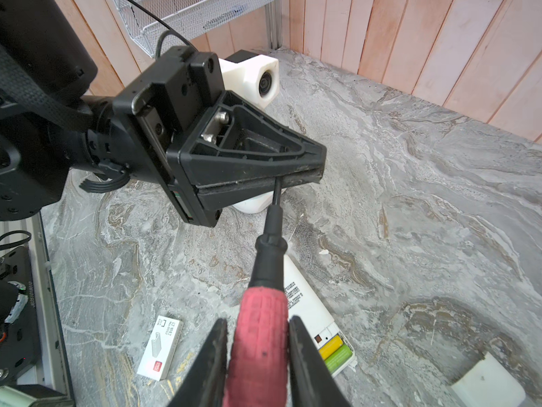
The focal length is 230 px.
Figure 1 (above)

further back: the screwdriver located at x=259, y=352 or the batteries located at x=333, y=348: the batteries
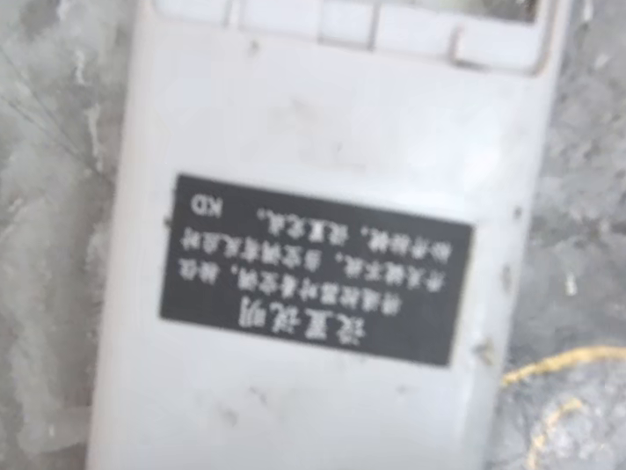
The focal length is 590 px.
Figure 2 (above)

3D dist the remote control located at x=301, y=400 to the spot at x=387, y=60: 4 centimeters
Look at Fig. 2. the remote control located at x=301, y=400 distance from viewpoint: 8 centimeters
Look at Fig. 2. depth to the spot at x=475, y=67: 8 centimeters
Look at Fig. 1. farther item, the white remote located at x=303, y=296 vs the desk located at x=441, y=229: the desk
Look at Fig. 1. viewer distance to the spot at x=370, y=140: 43 centimeters
